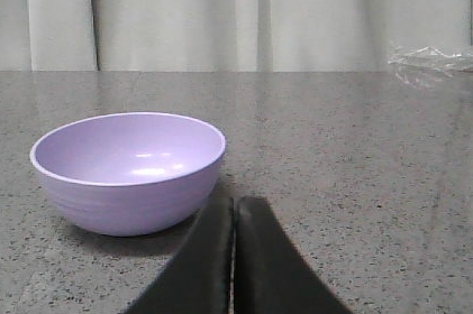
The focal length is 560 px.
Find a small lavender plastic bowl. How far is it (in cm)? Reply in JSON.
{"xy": [123, 174], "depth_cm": 43.9}
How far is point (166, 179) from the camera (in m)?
0.340
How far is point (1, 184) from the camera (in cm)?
46.3
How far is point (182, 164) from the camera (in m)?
0.440
